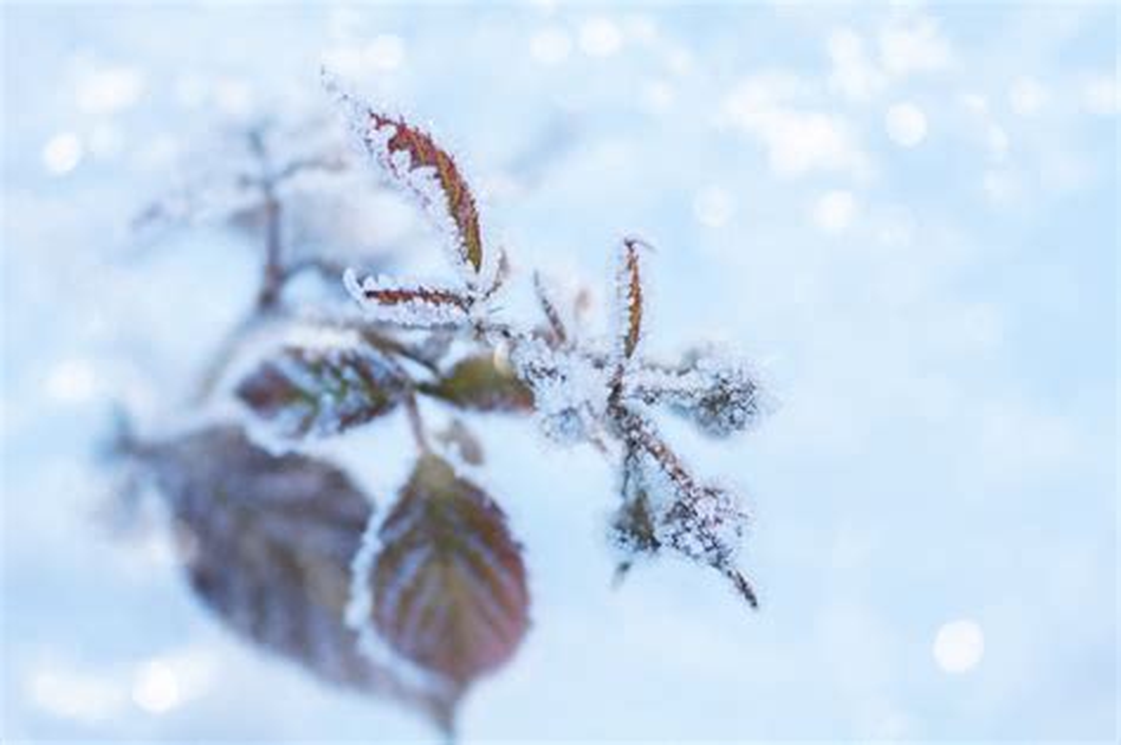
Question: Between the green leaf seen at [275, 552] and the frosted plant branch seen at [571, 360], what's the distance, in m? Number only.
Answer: 0.094

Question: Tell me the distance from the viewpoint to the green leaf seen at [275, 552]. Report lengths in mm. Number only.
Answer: 340

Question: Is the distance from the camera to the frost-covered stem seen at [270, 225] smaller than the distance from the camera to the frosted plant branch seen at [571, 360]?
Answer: no

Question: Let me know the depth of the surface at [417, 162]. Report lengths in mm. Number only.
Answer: 257

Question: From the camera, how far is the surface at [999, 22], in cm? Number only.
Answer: 35.1

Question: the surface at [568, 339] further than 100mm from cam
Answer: yes

